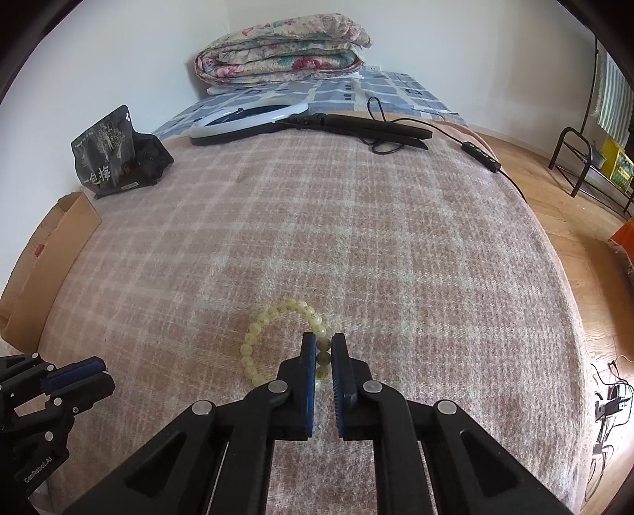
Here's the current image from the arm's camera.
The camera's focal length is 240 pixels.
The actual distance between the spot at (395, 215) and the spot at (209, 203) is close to 19.6 cm.
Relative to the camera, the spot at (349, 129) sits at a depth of 31.5 cm.
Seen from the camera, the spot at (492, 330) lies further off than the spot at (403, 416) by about 7.4 cm.
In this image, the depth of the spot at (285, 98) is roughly 46.7 cm.
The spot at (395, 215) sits 20.7 cm from the camera.
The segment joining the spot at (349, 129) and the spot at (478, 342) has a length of 32.4 cm.
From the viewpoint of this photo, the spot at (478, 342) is 13.3 cm away.
